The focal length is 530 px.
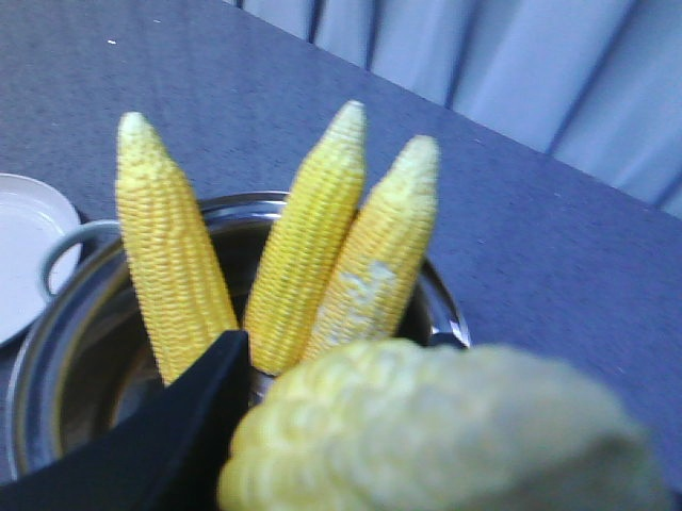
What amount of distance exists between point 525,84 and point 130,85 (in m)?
0.449

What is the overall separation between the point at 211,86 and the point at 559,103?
39.5cm

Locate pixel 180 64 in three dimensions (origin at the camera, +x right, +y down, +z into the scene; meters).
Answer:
(-0.202, -0.218, 0.661)

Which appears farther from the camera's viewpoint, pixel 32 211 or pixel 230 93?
pixel 230 93

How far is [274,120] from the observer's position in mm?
609

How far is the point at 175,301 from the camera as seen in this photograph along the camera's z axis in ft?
0.979

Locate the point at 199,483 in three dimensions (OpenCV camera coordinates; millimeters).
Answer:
(-17, 29, 63)

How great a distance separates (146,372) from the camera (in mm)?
356

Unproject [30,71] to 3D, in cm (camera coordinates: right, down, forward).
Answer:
(-37.0, -19.8, 62.8)

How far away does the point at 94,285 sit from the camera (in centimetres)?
30.9

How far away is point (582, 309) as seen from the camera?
0.484 meters

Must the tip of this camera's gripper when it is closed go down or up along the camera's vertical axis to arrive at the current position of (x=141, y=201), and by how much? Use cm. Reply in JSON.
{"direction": "up", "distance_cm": 5.0}

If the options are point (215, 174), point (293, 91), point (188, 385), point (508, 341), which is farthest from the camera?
point (293, 91)

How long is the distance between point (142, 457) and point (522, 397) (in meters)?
0.048

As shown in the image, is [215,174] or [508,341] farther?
[215,174]

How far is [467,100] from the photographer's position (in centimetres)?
63.0

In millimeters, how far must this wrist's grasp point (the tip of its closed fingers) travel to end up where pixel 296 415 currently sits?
37

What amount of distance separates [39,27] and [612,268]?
0.741 m

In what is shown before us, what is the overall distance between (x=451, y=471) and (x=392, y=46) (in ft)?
2.070

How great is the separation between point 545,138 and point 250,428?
573mm

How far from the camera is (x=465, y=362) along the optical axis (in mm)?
64

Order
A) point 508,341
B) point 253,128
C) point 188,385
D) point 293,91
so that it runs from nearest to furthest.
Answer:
point 188,385
point 508,341
point 253,128
point 293,91

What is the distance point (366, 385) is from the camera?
7.9 centimetres

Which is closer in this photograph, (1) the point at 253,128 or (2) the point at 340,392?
(2) the point at 340,392

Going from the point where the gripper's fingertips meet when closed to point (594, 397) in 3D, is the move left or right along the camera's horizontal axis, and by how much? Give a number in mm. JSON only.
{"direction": "right", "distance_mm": 27}

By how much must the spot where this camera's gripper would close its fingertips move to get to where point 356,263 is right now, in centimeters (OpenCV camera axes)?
(0.7, -1.6, 17.7)

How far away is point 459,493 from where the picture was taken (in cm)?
7.0
